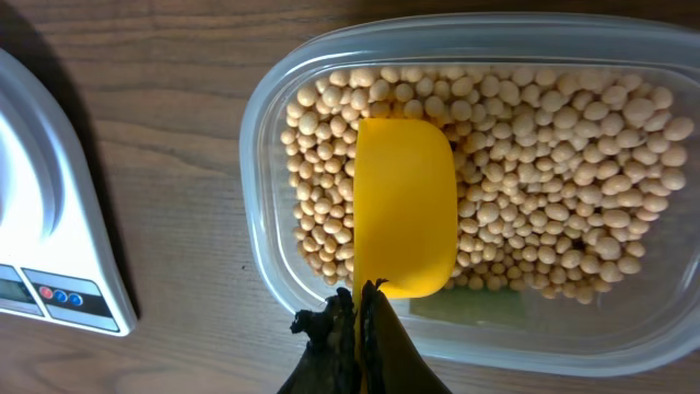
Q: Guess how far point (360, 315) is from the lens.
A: It's about 8.5 cm away.
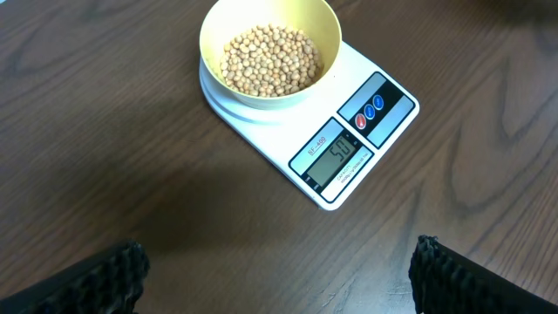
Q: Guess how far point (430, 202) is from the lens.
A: It's about 27.2 cm away.
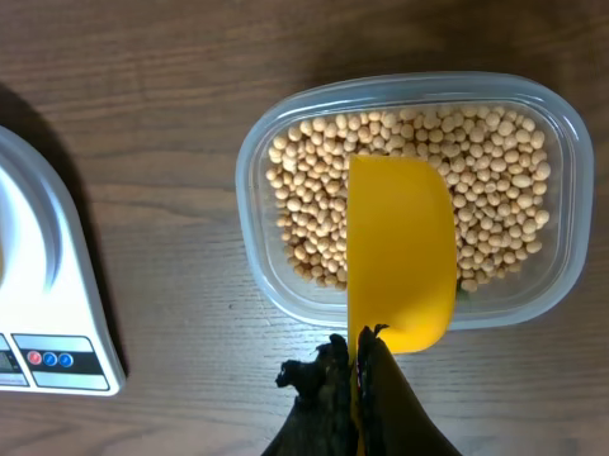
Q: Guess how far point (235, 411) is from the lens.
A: It's about 33.9 cm away.
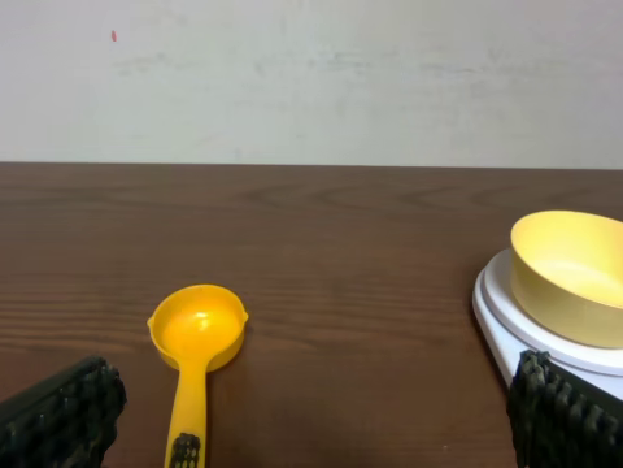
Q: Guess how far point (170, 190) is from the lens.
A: It's about 51.9 cm away.
